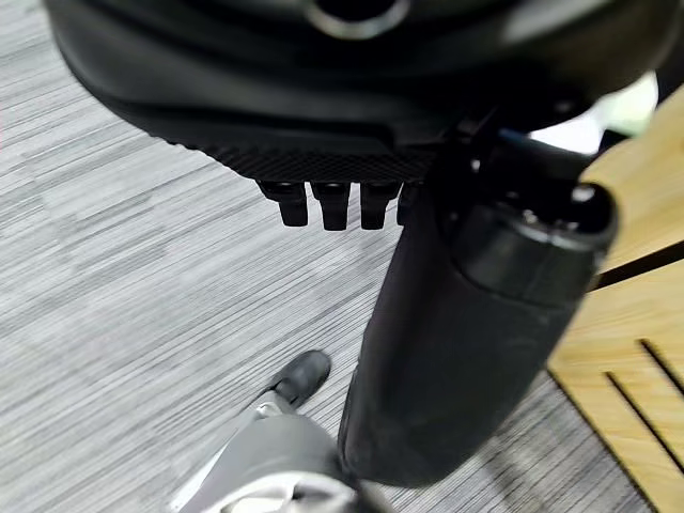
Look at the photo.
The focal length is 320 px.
What depth does the camera see the point at column 12, row 429 at? Roughly is fine. Don't use digits. -> twenty-one inches
i need the depth for the point at column 20, row 200
Roughly is fine. Don't use digits. -> twenty-six inches
How far off is the point at column 205, row 242 from whoever took this picture? Roughly is fine. Don't use digits. -> twenty-six inches
Let me check the distance from the point at column 20, row 200 to the point at column 205, row 242. Roughly is fine. Don't use digits. -> sixteen inches
Please report the distance between the lens and the point at column 301, row 391. Roughly is fine. Don't use digits. -> twenty-two inches
Depth estimate for the point at column 108, row 313, please. Roughly is fine. Don't use digits. -> twenty-four inches
Judging from the image, how far is the point at column 118, row 382 from the point at column 538, row 473? Roughly is fine. Don't use digits. -> thirty inches
what depth is the point at column 118, row 382 at
Roughly is fine. Don't use digits. -> twenty-two inches
